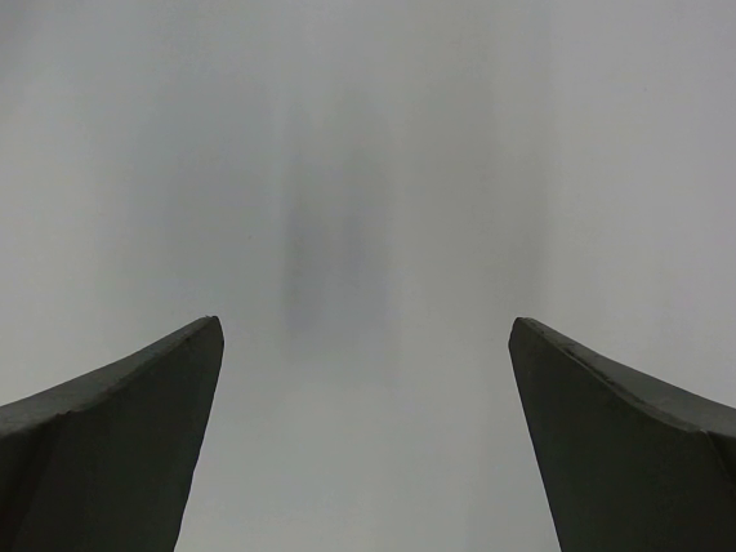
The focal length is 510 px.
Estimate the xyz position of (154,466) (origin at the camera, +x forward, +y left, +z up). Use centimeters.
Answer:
(10.5, 4.5, -4.0)

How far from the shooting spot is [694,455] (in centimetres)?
6.7

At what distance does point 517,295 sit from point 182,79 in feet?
0.79

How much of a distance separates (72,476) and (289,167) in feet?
0.80

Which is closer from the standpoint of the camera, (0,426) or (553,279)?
(0,426)

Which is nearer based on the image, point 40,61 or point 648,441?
point 648,441

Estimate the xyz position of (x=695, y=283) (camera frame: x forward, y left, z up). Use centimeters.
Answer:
(30.1, -19.8, -0.4)

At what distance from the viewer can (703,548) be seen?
0.225 feet

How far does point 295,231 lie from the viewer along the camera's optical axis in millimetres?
302

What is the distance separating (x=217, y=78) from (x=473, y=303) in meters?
0.20

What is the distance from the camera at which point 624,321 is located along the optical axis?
11.88 inches

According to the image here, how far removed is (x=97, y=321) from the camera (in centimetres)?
30.3

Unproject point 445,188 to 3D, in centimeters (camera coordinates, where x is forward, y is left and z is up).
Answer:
(30.1, -4.6, 5.2)

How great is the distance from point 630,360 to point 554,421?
8.61 inches

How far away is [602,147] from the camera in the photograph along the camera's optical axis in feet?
0.98

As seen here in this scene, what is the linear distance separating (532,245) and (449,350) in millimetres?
80

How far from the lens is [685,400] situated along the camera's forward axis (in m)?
0.09

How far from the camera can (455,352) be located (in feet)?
0.99

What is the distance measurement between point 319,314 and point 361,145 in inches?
4.09

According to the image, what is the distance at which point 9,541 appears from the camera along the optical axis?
67mm
